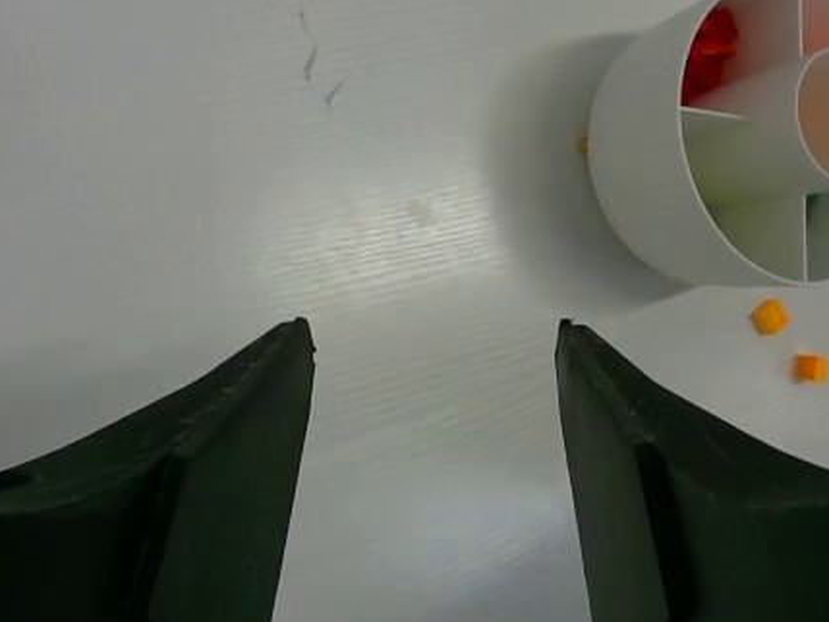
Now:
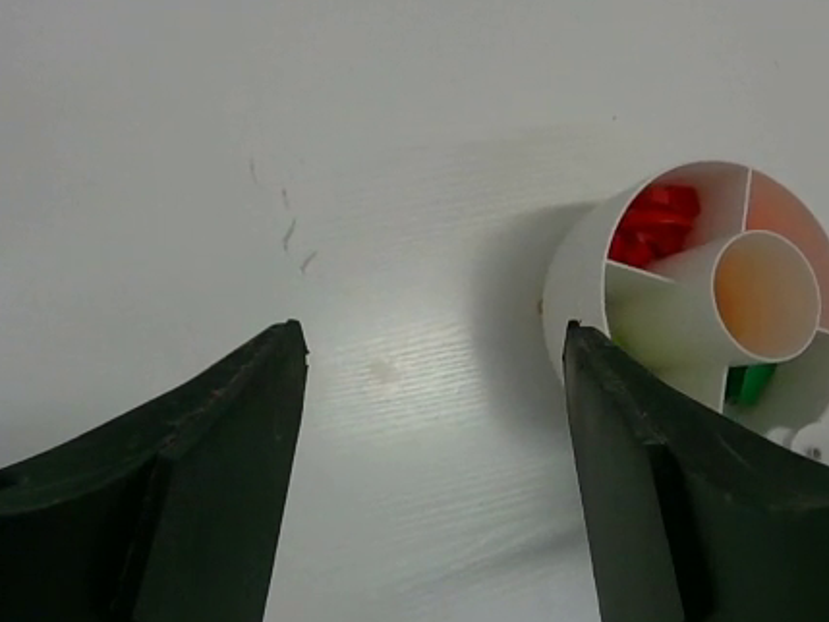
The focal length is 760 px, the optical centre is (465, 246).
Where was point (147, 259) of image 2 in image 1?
[151, 90]
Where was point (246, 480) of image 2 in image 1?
on the gripper
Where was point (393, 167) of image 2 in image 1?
out of view
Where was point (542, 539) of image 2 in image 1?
hidden
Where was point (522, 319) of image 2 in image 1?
[562, 156]
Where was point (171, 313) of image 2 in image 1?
[184, 153]
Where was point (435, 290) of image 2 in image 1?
[472, 125]
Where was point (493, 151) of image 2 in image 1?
out of view
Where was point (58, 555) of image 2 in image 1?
on the gripper
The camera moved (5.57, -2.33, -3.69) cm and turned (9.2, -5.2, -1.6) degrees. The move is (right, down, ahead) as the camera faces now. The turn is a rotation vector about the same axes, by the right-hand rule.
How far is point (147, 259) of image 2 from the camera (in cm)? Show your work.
Same point in image 1: (151, 90)
Lens distortion: small
With the camera's turn undone = (151, 90) rotated by (-9.2, 5.2, 1.6) degrees = (237, 210)
Parallax in x = 237 − 147 = 90 px
Pixels from centre = 237 − 465 = -228 px
Depth = (focal length × move right − pixels from centre × move ahead) ÷ parallax = (760 × 5.57 − (-228) × (-3.69)) ÷ 90 = (4233.2 − 841.32) ÷ 90 = 3391.88 ÷ 90 = 37.7 cm
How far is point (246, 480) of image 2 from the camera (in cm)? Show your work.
Same point in image 1: it moves with the camera, so can't triangulate
Depth by eye ≈ 10.9 cm
